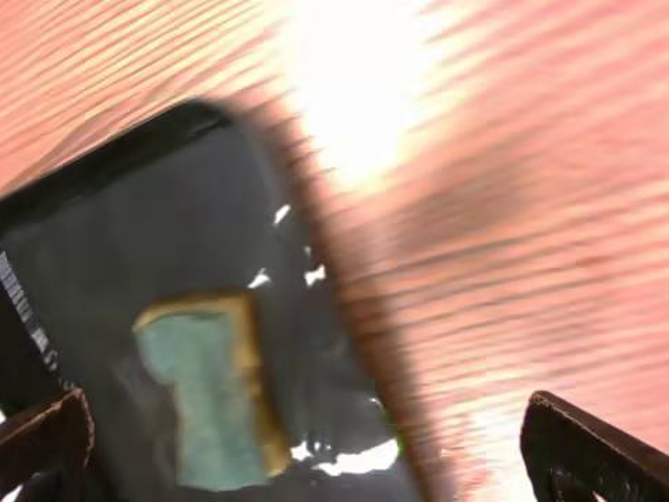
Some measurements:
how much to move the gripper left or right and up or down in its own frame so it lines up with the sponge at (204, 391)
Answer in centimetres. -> Go 4.8 centimetres left and 7.8 centimetres down.
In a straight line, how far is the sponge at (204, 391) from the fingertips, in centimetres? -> I'd put it at 13.1 centimetres.
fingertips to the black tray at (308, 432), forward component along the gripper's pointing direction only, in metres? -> The black tray at (308, 432): 0.102 metres.
